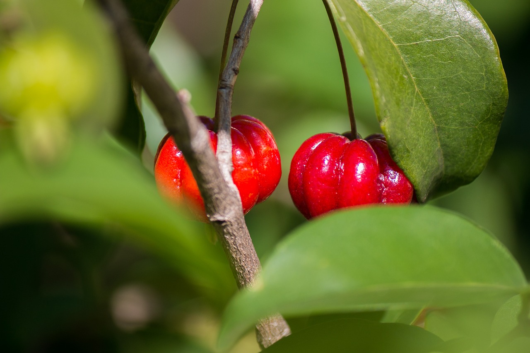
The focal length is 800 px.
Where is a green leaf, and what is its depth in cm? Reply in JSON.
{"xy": [376, 267], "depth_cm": 12.1}
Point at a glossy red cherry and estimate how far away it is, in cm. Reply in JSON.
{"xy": [245, 162], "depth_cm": 15.5}
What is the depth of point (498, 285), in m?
0.13
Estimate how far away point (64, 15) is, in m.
0.10
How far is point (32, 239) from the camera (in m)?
0.20
